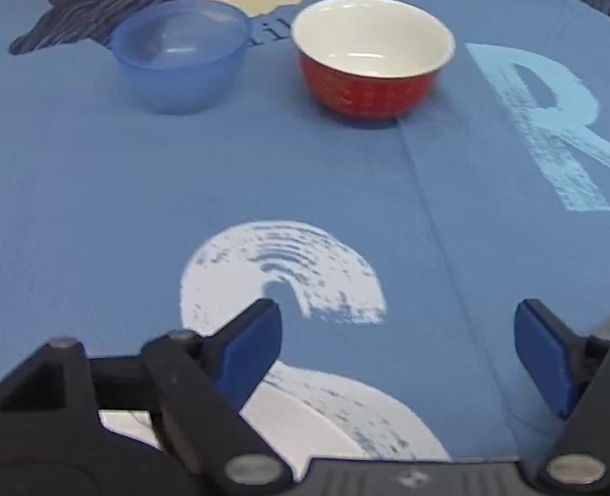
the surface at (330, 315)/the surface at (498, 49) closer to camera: surface at (330, 315)
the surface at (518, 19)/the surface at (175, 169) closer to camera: surface at (175, 169)
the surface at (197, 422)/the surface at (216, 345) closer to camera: surface at (197, 422)
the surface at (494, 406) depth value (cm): 24
